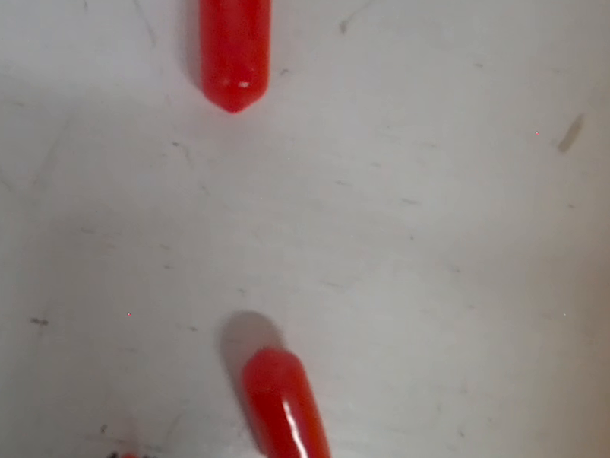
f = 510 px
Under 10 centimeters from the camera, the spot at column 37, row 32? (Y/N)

Y

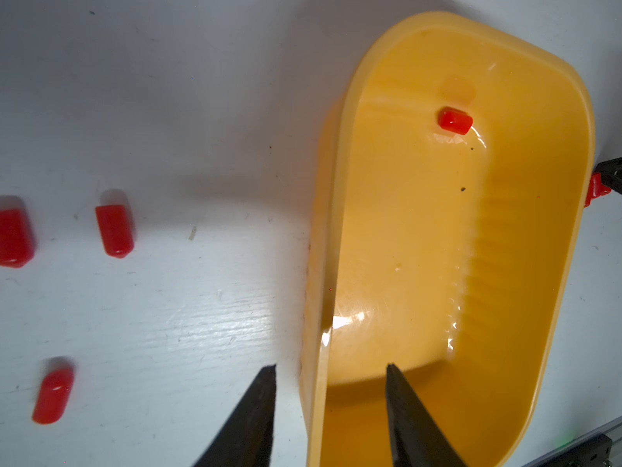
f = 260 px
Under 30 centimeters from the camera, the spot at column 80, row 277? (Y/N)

Y

